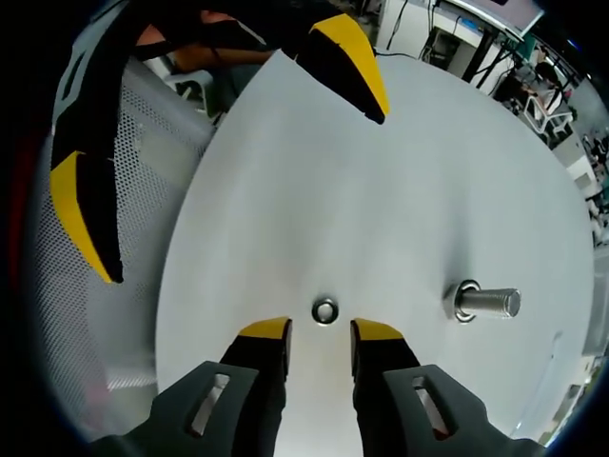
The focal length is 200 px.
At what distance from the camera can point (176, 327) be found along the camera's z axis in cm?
13.1

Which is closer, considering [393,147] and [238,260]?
[238,260]

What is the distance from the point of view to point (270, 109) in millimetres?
182

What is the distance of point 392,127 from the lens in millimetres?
175

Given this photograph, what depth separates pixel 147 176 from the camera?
0.435ft

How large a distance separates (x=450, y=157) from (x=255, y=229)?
0.21m

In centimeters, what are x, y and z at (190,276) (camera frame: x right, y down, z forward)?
(-10.0, 3.7, 14.2)

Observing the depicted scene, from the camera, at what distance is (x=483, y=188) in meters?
0.16

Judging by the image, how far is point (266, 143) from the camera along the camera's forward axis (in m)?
0.17

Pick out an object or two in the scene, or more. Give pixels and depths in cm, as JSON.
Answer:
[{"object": "washer", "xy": [325, 310], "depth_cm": 13.5}]

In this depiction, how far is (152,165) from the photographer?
0.442ft

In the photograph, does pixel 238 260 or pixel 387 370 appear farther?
pixel 238 260

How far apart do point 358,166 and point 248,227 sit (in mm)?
103

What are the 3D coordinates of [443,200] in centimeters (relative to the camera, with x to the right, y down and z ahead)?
(12.0, -2.9, 15.5)

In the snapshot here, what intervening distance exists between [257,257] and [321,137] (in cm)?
11.9

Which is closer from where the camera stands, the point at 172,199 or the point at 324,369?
the point at 324,369

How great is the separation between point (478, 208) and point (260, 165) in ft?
0.71

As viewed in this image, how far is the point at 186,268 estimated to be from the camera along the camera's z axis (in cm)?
14.4
